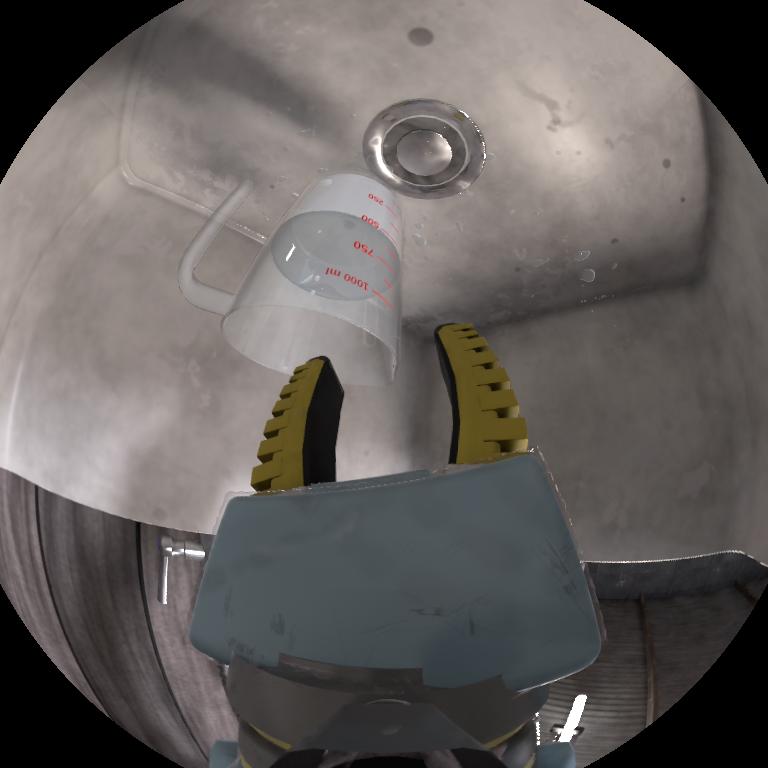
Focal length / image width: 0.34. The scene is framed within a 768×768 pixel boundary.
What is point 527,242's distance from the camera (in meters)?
0.198

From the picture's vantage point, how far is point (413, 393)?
0.394 m

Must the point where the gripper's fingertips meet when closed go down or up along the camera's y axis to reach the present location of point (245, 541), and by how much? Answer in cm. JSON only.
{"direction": "down", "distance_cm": 4.5}

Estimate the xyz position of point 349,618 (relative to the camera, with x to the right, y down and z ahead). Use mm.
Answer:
(-6, 38, 30)

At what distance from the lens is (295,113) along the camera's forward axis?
0.105m

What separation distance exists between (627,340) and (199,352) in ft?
1.478

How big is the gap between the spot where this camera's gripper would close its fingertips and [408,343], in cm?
26.1

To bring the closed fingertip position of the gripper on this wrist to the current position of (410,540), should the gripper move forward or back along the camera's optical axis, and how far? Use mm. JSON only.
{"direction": "back", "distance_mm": 100}

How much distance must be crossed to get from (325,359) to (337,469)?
193 mm

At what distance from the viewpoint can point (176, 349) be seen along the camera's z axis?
0.592 ft

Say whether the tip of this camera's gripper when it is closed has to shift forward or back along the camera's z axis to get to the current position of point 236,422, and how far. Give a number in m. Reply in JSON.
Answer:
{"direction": "forward", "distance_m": 0.078}

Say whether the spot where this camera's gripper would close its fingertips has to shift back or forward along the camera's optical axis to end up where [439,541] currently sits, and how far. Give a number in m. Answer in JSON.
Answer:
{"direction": "back", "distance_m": 0.102}

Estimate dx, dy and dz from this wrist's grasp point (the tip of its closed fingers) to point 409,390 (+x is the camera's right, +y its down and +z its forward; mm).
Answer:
(37, 19, 248)

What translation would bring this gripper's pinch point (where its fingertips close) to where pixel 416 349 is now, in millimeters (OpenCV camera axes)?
(50, -45, 266)

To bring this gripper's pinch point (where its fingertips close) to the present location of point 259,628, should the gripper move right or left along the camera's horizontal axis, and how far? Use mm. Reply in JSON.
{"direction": "left", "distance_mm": 24}

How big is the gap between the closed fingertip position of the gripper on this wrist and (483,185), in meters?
0.168

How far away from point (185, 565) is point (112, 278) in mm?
367

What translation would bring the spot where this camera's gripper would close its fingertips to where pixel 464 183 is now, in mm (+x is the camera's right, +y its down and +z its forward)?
(62, -148, 15)

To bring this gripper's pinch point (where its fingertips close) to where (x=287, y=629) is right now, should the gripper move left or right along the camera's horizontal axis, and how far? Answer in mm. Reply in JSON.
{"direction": "left", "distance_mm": 18}

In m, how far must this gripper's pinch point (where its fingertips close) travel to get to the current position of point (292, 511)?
0.099
